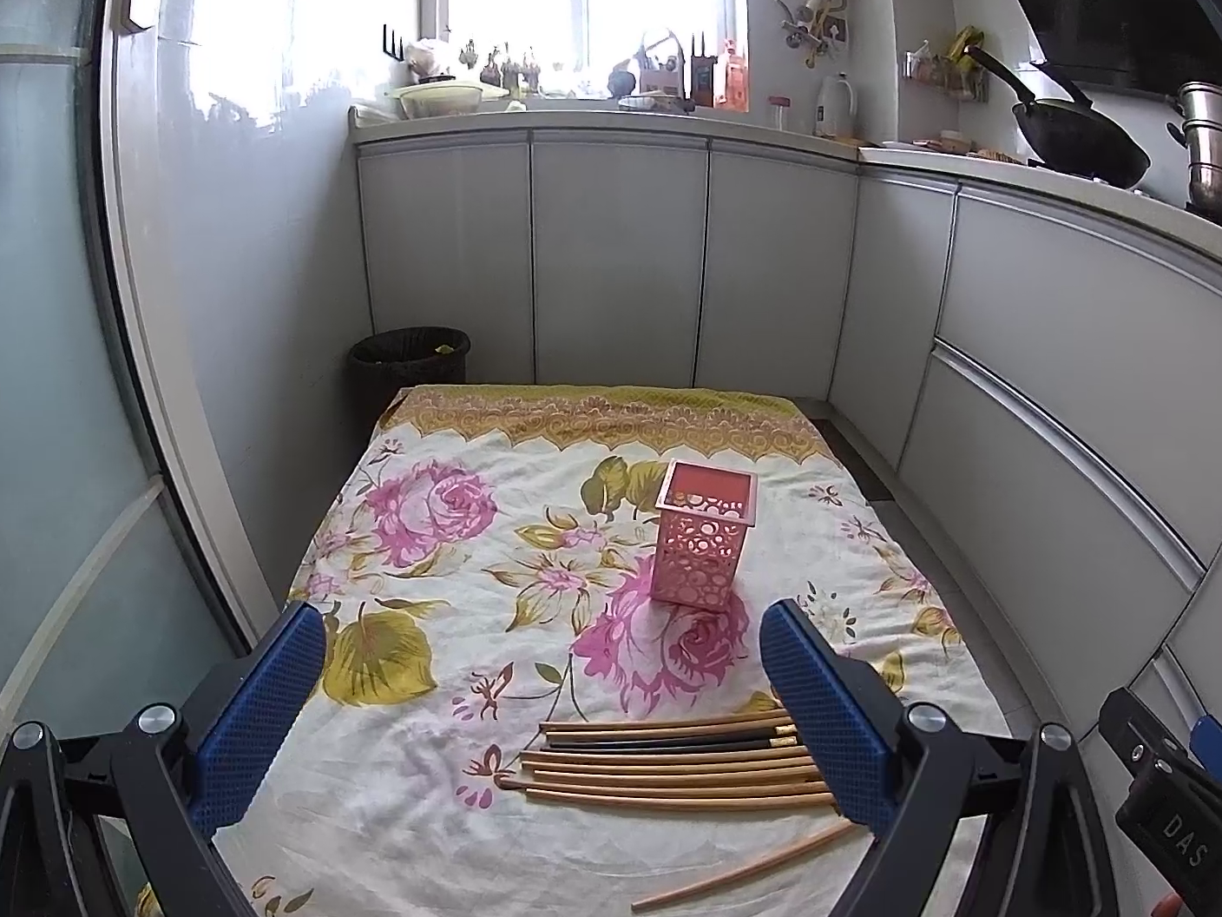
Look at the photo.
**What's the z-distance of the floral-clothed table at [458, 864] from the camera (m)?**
Somewhere near 0.247 metres.

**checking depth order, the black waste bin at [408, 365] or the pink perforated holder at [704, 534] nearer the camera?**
Should be the pink perforated holder.

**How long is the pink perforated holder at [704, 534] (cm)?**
Somewhere around 12.4 centimetres.

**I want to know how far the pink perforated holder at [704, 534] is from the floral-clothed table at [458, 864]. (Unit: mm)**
It's about 293 millimetres.

